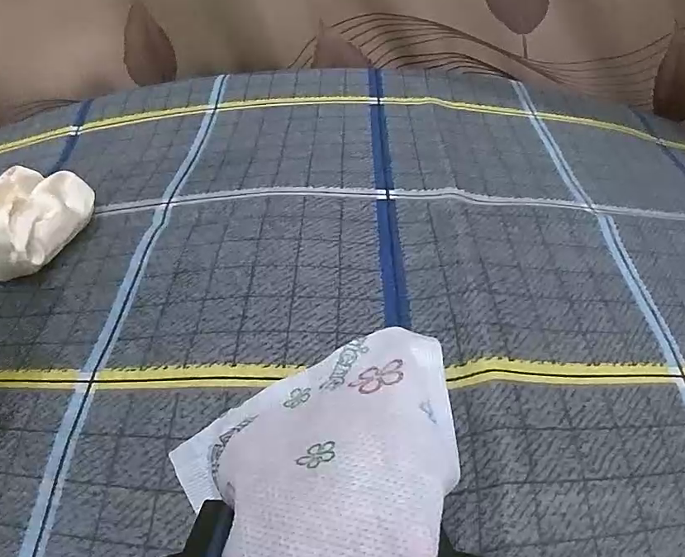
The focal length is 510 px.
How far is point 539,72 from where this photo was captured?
1.149 feet

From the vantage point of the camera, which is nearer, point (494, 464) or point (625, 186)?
point (494, 464)

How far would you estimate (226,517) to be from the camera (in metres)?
0.096

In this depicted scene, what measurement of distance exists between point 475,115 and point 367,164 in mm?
97

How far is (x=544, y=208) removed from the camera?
0.225 metres

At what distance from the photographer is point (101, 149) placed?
294 millimetres

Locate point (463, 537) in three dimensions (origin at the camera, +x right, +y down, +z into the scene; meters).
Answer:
(0.030, 0.061, 0.109)

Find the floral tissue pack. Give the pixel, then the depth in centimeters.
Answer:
(330, 528), 8.5 centimeters

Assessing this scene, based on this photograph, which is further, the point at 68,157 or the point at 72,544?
the point at 68,157

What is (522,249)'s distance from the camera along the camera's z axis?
199 millimetres

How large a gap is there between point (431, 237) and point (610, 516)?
0.127 m

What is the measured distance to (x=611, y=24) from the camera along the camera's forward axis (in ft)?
1.040

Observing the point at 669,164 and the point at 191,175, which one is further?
the point at 669,164

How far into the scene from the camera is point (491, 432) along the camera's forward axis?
0.133 metres

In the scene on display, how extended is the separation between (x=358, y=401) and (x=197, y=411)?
58 mm

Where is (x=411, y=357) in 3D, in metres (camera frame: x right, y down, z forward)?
(0.016, 0.018, 0.118)

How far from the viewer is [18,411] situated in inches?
5.68

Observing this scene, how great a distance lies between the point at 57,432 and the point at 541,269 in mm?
183
